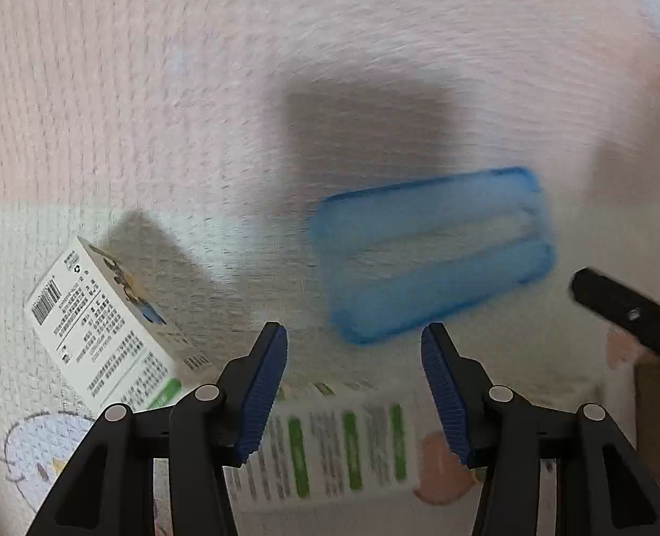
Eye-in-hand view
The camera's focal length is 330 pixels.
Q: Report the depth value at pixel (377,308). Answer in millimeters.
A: 175 millimeters
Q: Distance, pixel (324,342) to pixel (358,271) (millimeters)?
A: 41 millimeters
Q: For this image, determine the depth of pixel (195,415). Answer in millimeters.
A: 69 millimeters
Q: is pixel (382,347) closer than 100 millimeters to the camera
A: no
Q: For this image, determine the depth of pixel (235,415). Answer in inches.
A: 2.9 inches
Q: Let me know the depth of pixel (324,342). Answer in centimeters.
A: 16.7 centimeters
